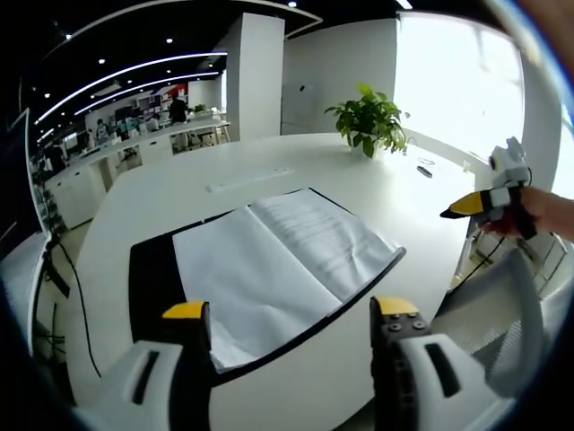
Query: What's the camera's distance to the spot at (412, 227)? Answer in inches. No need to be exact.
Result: roughly 15 in
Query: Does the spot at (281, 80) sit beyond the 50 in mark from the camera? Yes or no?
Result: yes
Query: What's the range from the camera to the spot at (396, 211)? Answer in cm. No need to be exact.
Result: roughly 45 cm
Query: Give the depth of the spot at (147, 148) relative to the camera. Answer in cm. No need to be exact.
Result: roughly 166 cm
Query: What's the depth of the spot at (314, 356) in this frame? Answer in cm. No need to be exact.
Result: roughly 18 cm
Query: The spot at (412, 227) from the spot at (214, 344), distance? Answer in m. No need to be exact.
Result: roughly 0.46 m
